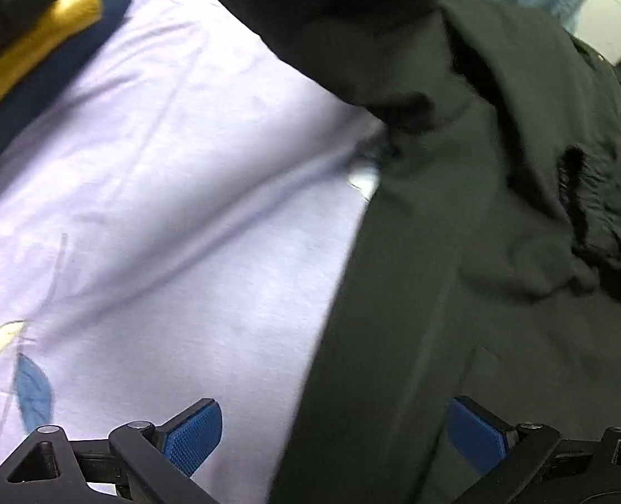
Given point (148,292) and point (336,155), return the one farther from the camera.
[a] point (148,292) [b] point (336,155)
b
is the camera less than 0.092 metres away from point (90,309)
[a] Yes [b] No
b
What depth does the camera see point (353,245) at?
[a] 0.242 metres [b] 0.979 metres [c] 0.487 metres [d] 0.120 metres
a
